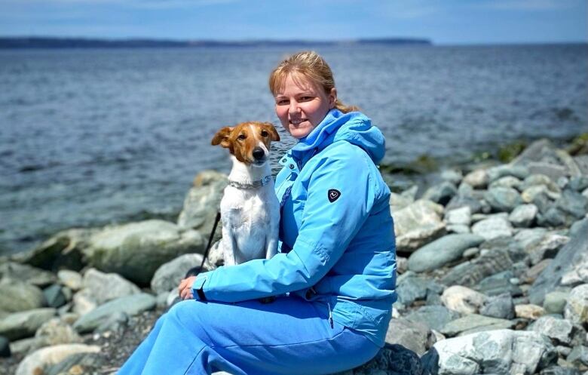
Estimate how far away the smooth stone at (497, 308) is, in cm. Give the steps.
Edges: (479, 310), (514, 309)
True size ≈ 31.6 cm
Apparent size = √((514 − 479)² + (310 − 309)²) = 35 px
Focal length ≈ 680 px
Depth = focal length × true size ÷ apparent size = 680 × 31.6 ÷ 35 = 613.9 cm
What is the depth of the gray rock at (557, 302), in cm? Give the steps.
Edges: (542, 302), (566, 302)
True size ≈ 21.0 cm
Apparent size = 566 − 542 = 24 px
Depth = focal length × true size ÷ apparent size = 680 × 21.0 ÷ 24 = 595.0 cm
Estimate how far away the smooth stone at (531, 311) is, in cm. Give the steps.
Edges: (514, 311), (545, 311)
True size ≈ 28.0 cm
Apparent size = 545 − 514 = 31 px
Depth = focal length × true size ÷ apparent size = 680 × 28.0 ÷ 31 = 614.2 cm
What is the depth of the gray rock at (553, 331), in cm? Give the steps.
Edges: (529, 326), (571, 340)
True size ≈ 34.9 cm
Apparent size = √((571 − 529)² + (340 − 326)²) = 44 px
Depth = focal length × true size ÷ apparent size = 680 × 34.9 ÷ 44 = 539.4 cm
